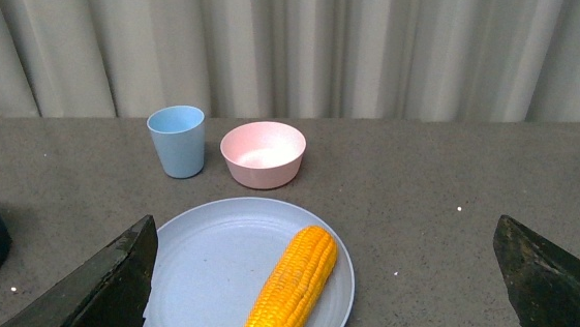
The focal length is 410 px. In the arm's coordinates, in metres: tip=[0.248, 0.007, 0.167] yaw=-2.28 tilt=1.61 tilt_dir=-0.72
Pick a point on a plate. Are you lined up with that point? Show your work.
Plate: pixel (219, 249)
Where the gripper would land if lowered vertically: below the picture
Offset right in the picture ≈ -0.087 m
Offset up in the picture ≈ 0.270 m
Picture right, in the arm's axes = (cos(yaw), sin(yaw)) = (cos(-2.28), sin(-2.28)) = (-0.651, -0.759)
Picture up, in the arm's axes = (-sin(yaw), cos(yaw)) = (0.759, -0.651)
Move = offset right · picture right + offset up · picture up = -0.087 · (-0.651, -0.759) + 0.270 · (0.759, -0.651) = (0.262, -0.110) m
Target = tip + move = (0.248, 0.007) + (0.262, -0.110) = (0.510, -0.103) m
Distance to move = √(0.262² + (-0.110)²) = 0.284 m
Lined up (within 0.02 m)? 0.284 ≥ 0.02, so no
